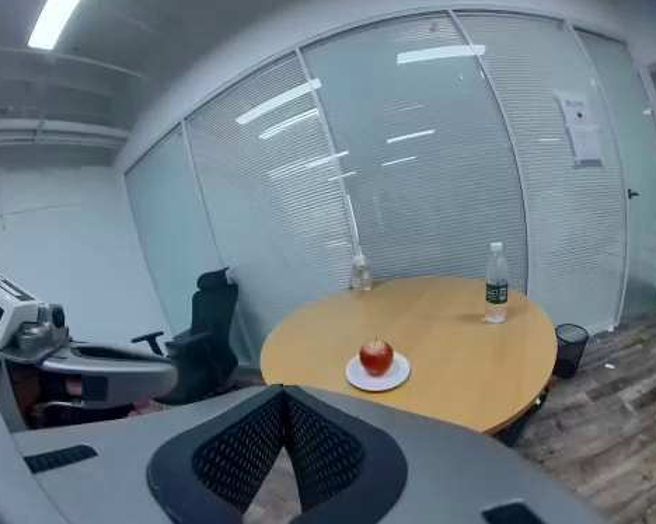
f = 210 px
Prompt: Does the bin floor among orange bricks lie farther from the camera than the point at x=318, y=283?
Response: Not in view

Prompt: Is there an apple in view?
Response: Yes

